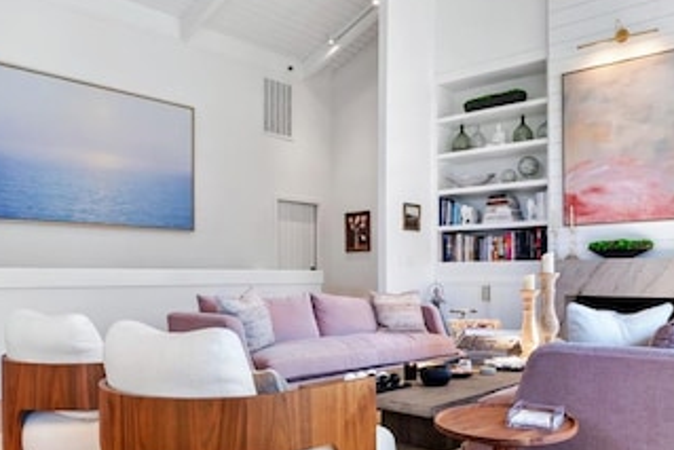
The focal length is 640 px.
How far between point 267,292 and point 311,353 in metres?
2.88

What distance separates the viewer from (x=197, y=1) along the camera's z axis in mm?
7615

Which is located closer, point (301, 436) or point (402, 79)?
point (301, 436)

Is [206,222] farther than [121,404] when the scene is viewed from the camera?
Yes

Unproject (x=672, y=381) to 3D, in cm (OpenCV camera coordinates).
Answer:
(109, 51, 195)

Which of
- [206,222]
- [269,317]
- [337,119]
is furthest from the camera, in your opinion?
[337,119]

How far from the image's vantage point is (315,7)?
26.9ft

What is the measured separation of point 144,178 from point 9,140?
1359 mm

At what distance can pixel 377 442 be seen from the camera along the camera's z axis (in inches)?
78.2

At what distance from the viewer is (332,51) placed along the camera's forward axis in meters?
8.87

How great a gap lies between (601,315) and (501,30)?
5180mm

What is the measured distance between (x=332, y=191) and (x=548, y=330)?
231 inches

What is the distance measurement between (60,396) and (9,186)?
4661 mm

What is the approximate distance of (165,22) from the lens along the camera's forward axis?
25.4 ft

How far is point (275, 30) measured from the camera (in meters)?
8.41

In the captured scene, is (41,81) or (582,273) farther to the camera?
(41,81)

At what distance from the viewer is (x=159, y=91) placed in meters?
7.67

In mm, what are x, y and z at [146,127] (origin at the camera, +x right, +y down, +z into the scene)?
(-2073, -1066, 7493)

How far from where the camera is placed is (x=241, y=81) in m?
8.47

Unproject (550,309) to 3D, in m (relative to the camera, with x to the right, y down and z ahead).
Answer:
(1.32, 0.52, 3.81)

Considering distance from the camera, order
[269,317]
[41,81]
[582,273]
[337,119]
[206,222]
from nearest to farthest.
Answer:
[269,317] < [582,273] < [41,81] < [206,222] < [337,119]

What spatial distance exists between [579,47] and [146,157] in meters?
4.77

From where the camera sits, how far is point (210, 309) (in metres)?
4.72
